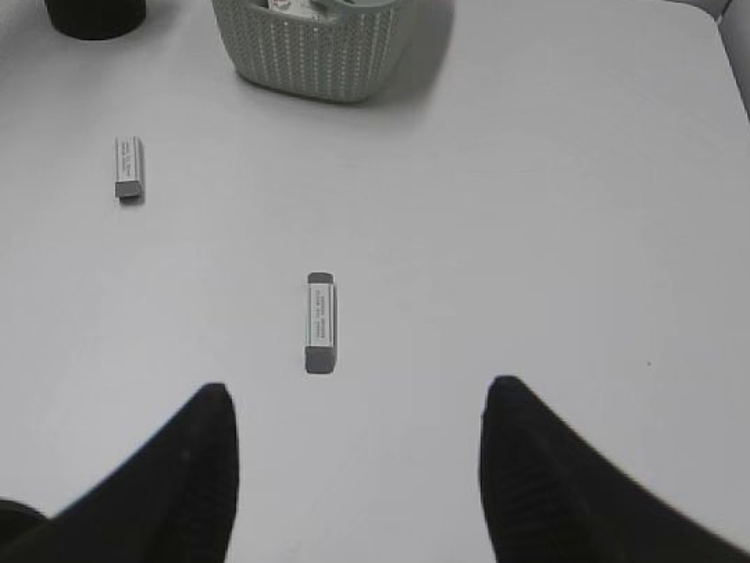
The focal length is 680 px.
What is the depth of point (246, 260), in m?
0.427
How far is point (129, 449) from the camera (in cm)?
34.8
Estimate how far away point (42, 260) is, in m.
0.416
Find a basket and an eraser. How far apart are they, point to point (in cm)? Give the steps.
Basket: at (335, 57), depth ≈ 48.5 cm
Eraser: at (320, 282), depth ≈ 41.0 cm
Gap across the image ≈ 16.0 cm
Depth gap = 48.5 - 41.0 = 7.5 cm
Distance = √(gap across the image² + depth gap²) = √(16.0² + 7.5²) = 17.7 cm
